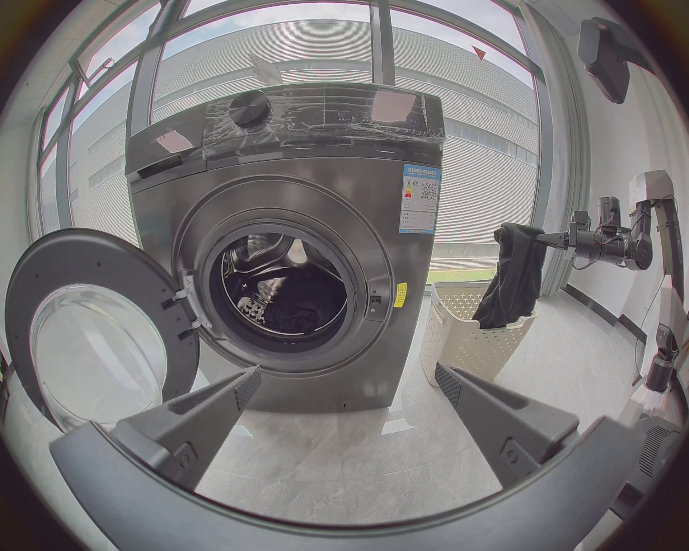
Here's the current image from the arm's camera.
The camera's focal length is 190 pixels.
quick q: the surface at (348, 234) under 65 centimeters from the cam? -> Yes.
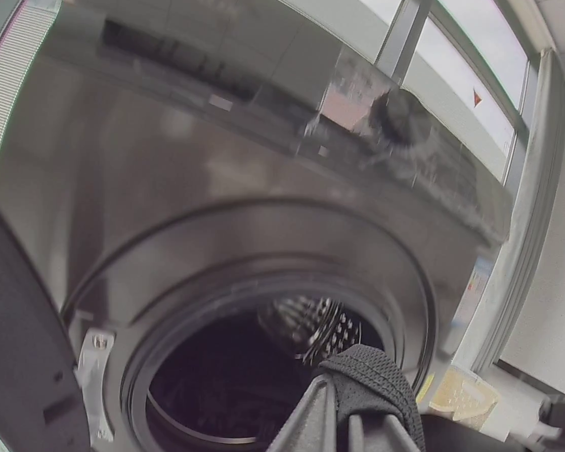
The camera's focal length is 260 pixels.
quick q: the surface at (522, 316) under 100 centimeters from the cam? -> No.
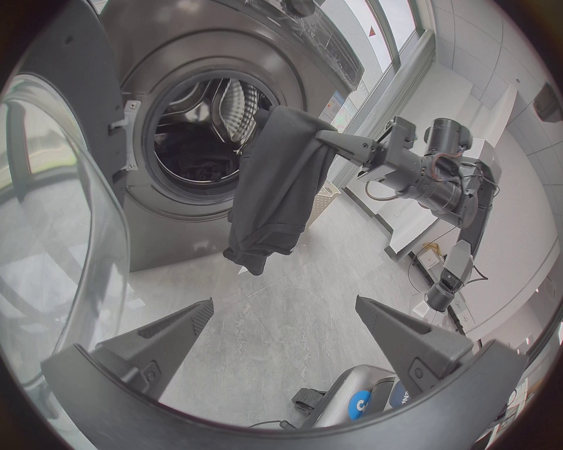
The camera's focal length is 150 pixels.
quick q: the surface at (243, 313) under 40 centimeters from the cam? -> No.
